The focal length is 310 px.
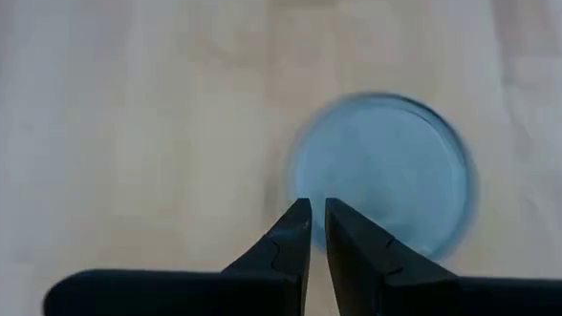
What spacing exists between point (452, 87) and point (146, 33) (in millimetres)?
200

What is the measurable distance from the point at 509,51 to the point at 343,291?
0.192 m

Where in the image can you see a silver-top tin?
(382, 173)

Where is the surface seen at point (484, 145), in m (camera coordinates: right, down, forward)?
(0.117, -0.007, 0.177)

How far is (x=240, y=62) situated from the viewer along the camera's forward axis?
19.9 cm

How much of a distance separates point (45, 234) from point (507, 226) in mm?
270

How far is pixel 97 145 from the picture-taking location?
0.196m

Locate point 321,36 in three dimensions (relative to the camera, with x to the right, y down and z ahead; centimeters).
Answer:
(2.6, -7.7, 19.8)

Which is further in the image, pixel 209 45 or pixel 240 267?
pixel 209 45

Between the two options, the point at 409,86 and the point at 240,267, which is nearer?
the point at 240,267

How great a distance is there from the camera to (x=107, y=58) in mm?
208

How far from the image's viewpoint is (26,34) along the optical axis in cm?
21.7

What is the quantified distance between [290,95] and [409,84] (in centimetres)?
7.2

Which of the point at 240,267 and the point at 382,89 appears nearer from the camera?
the point at 240,267

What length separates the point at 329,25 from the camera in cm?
19.9

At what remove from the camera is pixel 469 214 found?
0.557 feet

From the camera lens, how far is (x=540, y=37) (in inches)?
7.34

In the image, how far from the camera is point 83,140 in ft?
0.648
